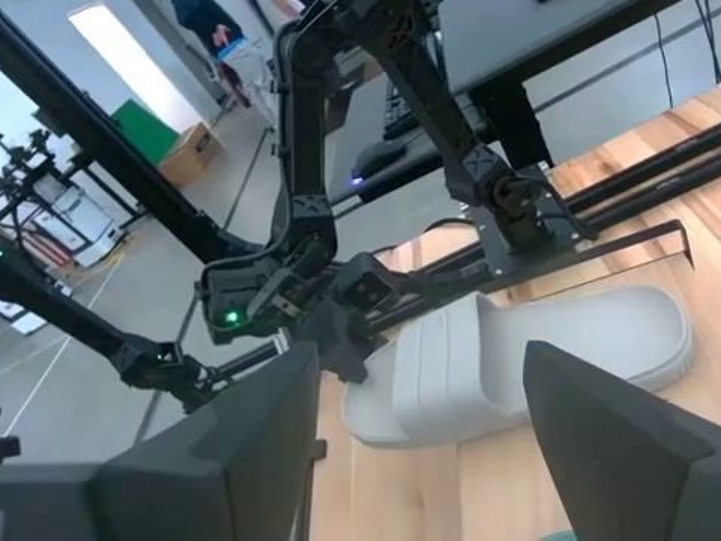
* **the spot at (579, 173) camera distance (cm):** 72.8
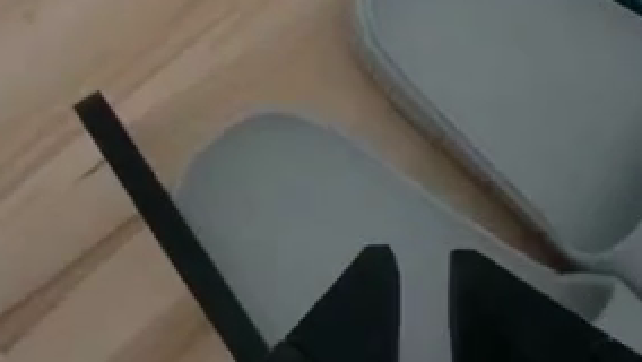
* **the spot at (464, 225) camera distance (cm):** 25.7
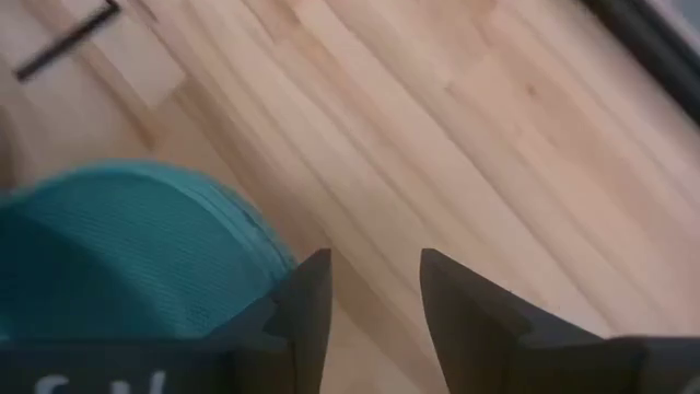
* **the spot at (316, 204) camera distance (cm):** 27.4
